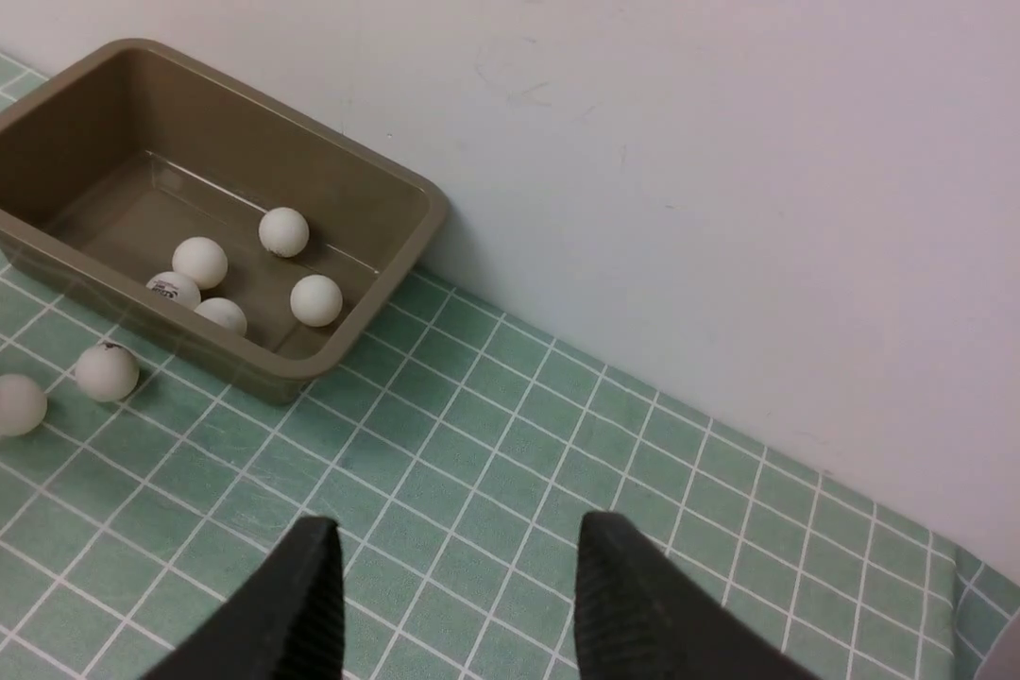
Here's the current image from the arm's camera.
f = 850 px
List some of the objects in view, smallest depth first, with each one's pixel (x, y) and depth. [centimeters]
- white ball: [106, 372]; 56.1 cm
- white ball: [225, 313]; 61.1 cm
- white ball: [179, 288]; 61.7 cm
- white ball: [315, 300]; 63.4 cm
- white ball: [201, 260]; 64.3 cm
- white ball: [283, 231]; 67.8 cm

